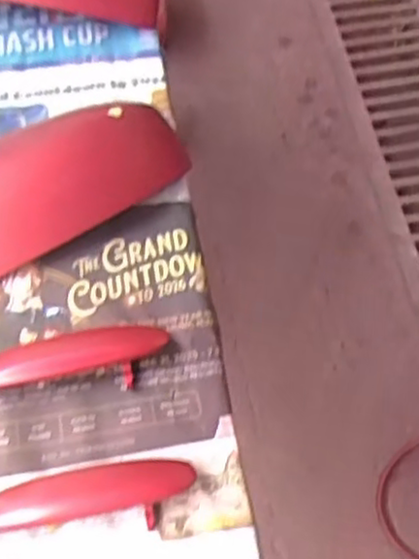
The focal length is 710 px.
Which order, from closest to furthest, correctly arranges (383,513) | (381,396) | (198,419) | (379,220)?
1. (198,419)
2. (383,513)
3. (381,396)
4. (379,220)

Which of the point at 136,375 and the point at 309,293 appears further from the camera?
the point at 309,293

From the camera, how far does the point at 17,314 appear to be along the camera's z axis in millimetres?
647

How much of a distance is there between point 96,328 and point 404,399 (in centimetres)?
89.8

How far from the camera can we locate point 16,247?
2.193 ft

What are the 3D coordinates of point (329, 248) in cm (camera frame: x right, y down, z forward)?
(25.7, -6.4, 152.3)

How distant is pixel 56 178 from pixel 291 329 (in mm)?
846

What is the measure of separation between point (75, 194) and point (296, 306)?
848 millimetres

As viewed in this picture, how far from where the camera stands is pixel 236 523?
0.541 meters

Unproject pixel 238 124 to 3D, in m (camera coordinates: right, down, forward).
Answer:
(0.069, -0.357, 1.706)

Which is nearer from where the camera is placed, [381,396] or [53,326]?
[53,326]

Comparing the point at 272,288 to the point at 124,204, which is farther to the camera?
the point at 272,288

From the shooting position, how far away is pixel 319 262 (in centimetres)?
151.0

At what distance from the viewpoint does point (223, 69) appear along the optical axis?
1783mm

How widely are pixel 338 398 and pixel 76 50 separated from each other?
2.727ft

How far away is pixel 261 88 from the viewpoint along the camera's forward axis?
1783 mm

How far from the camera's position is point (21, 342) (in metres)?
0.630

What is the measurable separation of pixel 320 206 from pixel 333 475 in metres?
0.622

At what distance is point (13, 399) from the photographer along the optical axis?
0.601 m

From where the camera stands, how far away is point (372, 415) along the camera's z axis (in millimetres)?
1340

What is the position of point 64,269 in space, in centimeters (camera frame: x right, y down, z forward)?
(-13.2, -0.8, 66.9)

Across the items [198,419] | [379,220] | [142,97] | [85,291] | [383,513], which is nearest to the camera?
[198,419]

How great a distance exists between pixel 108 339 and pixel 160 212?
14.9cm
